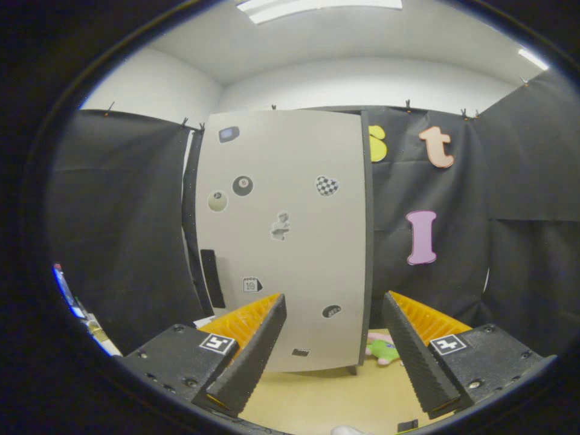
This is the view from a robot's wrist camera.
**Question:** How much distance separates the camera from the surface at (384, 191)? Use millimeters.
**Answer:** Approximately 923 millimeters.

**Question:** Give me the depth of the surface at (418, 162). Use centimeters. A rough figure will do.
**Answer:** Somewhere near 83 centimeters.

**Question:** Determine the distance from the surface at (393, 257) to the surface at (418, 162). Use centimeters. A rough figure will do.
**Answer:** I'd say 61 centimeters.

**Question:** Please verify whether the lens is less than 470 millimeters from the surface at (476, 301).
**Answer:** no

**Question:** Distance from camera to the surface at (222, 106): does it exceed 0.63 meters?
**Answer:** yes

